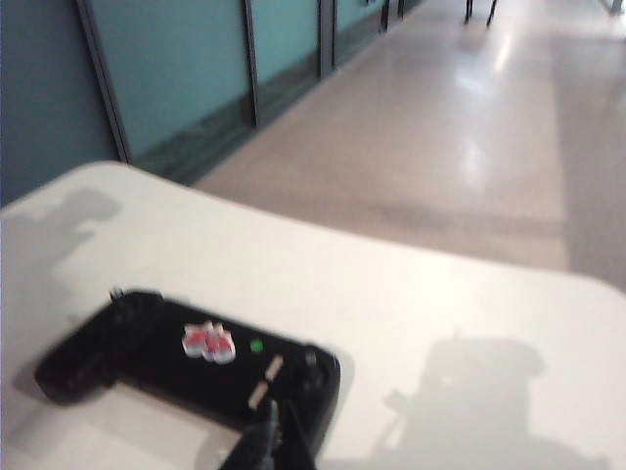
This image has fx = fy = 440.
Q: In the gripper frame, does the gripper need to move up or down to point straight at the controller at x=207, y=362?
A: down
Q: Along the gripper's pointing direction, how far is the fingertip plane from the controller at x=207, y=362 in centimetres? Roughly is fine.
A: ~18 cm
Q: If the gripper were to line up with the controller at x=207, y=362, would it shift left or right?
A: left
